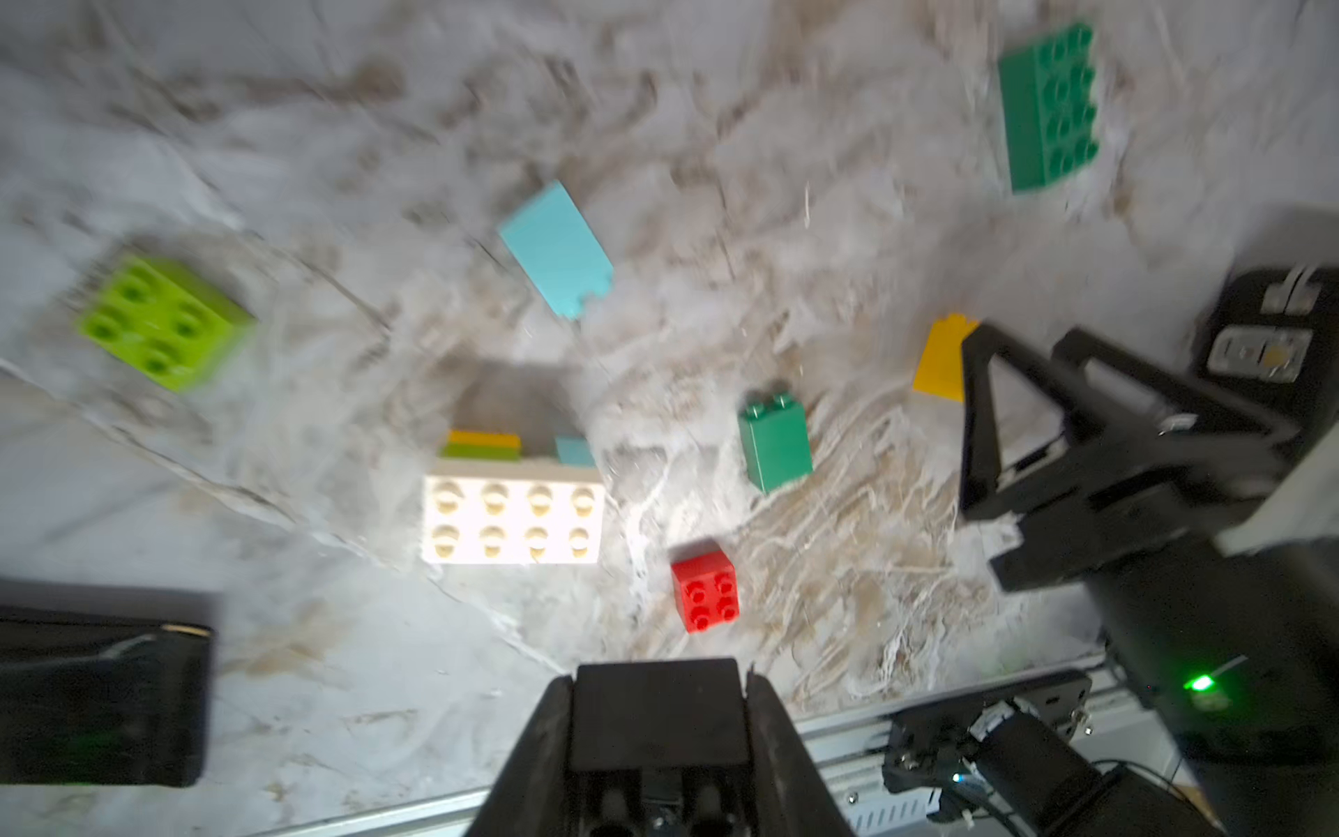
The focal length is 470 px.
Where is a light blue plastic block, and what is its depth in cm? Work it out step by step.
Location: (546, 234)
Edge pixels: (528, 276), (591, 232)
Size in the image = sqrt((591 - 528)^2 + (276 - 232)^2) = 77 px
Physical size ≈ 3.1 cm
Depth = focal length * physical size / size in the image = 470 * 3.1 / 77 = 18.9 cm
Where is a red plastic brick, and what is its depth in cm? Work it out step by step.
Location: (704, 577)
Edge pixels: (697, 557), (714, 624)
Size in the image = sqrt((714 - 697)^2 + (624 - 557)^2) = 69 px
Physical size ≈ 3.7 cm
Depth = focal length * physical size / size in the image = 470 * 3.7 / 69 = 25.2 cm
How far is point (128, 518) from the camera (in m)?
0.192
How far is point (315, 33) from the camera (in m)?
0.168
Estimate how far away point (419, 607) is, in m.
0.235
